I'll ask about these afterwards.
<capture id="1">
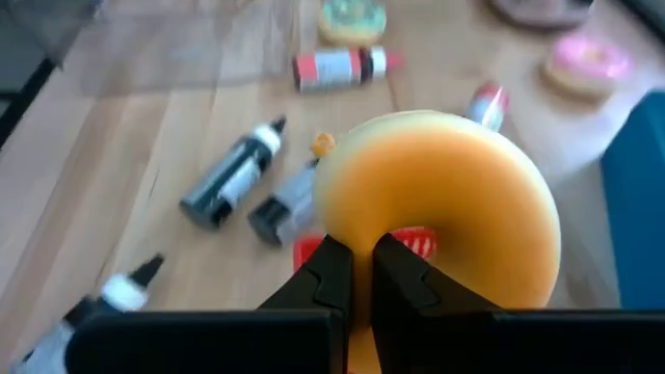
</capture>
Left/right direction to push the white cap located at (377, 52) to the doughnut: right.
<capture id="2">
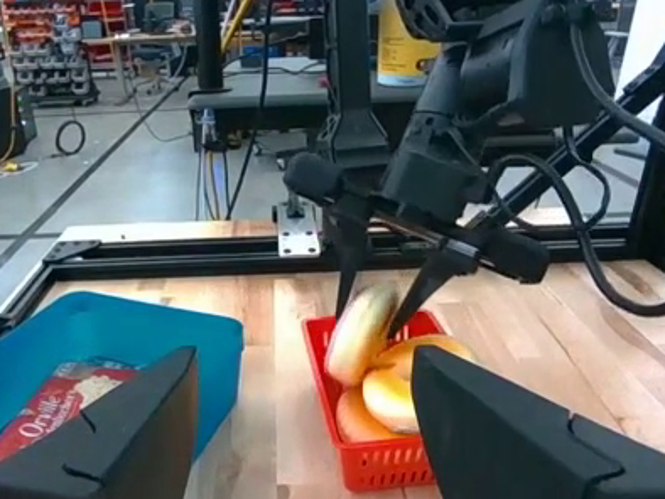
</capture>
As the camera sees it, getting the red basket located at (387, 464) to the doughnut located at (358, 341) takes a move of 0 in left, 3 in up and 2 in forward.
